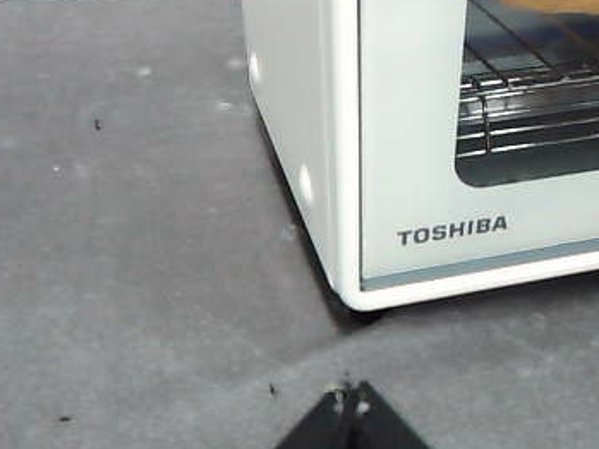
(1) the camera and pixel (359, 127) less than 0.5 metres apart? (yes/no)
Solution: yes
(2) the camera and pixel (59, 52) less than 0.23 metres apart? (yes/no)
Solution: no
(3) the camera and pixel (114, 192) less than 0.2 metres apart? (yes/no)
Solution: no
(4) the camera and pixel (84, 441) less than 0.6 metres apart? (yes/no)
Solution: yes
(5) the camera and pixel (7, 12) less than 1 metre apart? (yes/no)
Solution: yes
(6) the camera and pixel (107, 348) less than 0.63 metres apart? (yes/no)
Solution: yes
